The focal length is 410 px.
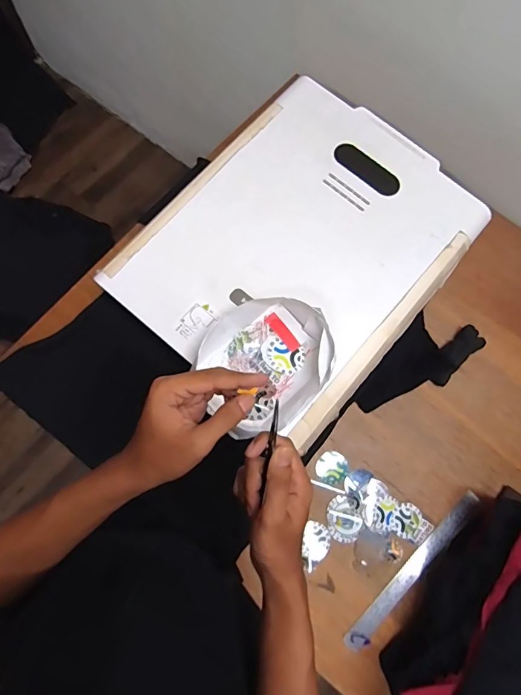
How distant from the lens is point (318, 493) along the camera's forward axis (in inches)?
28.02

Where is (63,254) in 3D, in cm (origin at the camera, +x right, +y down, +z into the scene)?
(-51.8, -24.4, 108.6)

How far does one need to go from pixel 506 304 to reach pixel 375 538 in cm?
52.6

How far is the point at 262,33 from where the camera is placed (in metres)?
1.56

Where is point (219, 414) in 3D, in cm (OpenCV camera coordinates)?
(-3.5, 5.8, 35.7)

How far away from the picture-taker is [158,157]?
1799 millimetres

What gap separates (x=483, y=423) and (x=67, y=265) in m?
1.05

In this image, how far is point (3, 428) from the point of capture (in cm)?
145.2

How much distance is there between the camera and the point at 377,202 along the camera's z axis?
660 millimetres

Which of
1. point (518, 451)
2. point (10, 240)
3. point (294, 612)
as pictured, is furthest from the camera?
point (10, 240)

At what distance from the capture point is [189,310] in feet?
1.99

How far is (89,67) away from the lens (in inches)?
68.71

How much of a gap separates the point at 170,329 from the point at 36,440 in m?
1.14

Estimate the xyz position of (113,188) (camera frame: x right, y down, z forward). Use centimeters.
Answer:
(-63.2, -68.6, 178.3)

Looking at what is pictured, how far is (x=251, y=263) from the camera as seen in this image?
0.64 meters

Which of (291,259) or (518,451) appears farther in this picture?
(518,451)

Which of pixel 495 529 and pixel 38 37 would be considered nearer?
pixel 495 529

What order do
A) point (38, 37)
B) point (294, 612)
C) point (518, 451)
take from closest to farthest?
point (294, 612) → point (518, 451) → point (38, 37)

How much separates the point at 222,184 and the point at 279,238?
129mm

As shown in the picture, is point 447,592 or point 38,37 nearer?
point 447,592

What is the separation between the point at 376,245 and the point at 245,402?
0.40 metres

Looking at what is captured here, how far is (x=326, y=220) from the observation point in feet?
2.15

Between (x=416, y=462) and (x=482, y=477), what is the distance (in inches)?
4.68
